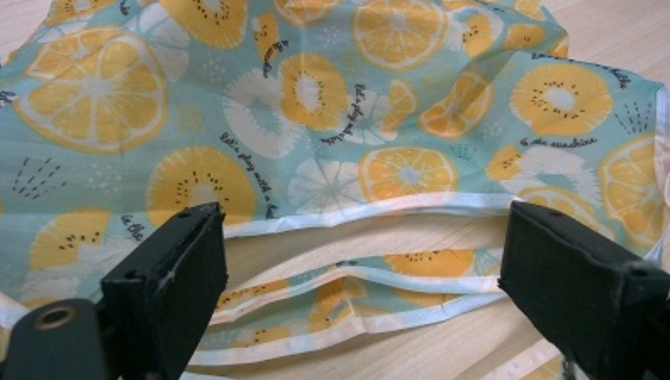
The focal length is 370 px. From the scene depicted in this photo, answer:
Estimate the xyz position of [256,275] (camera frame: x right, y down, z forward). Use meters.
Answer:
(-0.037, 0.041, 0.175)

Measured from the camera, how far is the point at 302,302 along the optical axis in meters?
0.170

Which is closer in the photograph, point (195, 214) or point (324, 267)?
point (195, 214)

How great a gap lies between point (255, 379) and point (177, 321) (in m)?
0.098

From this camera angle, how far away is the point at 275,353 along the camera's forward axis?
157 millimetres

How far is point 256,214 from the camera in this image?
191mm

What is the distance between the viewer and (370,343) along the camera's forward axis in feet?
0.528

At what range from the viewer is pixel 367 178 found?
0.200m

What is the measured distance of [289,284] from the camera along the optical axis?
174mm

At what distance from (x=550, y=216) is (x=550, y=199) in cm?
13.2

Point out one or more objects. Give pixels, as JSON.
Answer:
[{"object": "bag", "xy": [333, 119]}]

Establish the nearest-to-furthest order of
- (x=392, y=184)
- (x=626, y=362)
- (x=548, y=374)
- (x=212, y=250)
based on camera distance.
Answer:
(x=626, y=362), (x=212, y=250), (x=548, y=374), (x=392, y=184)

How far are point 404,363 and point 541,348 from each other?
6.3cm

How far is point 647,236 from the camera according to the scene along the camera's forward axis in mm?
194

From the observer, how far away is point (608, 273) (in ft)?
0.216

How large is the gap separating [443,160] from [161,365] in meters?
0.179

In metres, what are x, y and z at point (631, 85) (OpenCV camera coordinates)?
(0.189, -0.067, 0.233)
